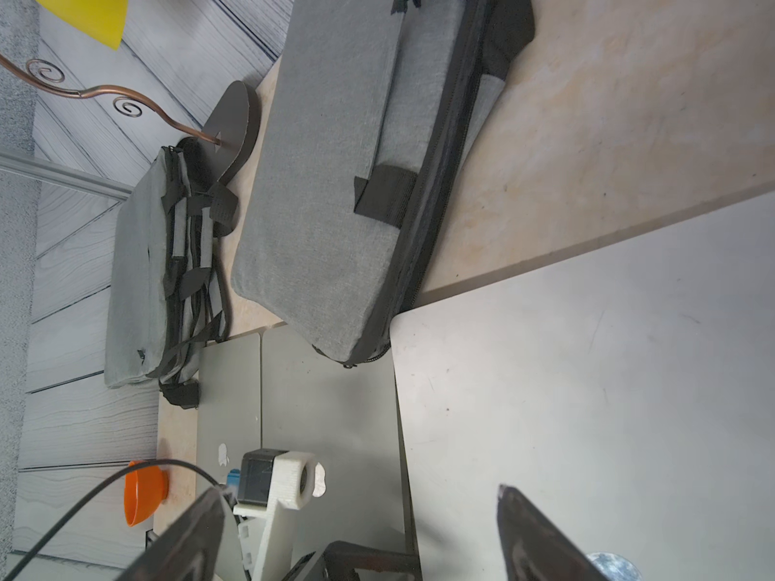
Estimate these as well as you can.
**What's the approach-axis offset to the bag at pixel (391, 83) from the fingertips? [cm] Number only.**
22.7

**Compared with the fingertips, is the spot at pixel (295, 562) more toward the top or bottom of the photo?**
bottom

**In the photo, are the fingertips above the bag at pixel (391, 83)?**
no

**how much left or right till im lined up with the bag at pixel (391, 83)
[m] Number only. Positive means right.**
0.020

